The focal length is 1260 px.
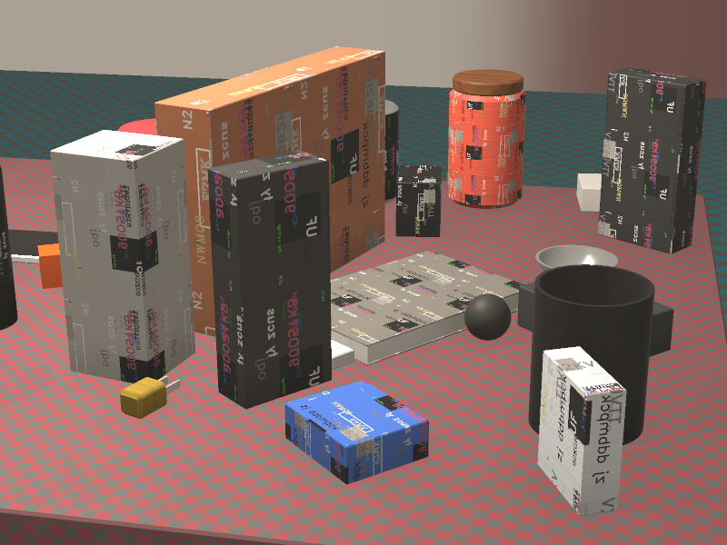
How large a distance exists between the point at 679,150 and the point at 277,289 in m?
0.498

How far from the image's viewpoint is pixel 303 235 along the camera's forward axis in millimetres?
941

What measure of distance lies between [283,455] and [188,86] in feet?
16.068

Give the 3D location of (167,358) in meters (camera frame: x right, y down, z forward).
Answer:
(-0.157, 0.069, 1.010)

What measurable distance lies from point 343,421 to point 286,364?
0.111 m

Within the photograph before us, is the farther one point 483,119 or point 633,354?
point 483,119

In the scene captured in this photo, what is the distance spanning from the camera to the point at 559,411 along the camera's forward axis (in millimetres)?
823

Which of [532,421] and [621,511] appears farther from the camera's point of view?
[532,421]

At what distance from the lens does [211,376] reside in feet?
3.307

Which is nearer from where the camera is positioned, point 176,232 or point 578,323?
point 578,323

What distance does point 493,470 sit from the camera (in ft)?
2.837

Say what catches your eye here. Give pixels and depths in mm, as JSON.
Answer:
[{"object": "box", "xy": [651, 158], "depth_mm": 1264}]

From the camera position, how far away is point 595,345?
0.864 meters

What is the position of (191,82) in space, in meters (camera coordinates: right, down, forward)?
(-0.784, -0.867, 5.724)

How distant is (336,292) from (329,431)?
0.288m

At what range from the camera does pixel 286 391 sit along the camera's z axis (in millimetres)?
973

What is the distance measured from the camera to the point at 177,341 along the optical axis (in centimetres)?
102.1

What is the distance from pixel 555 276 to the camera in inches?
36.42
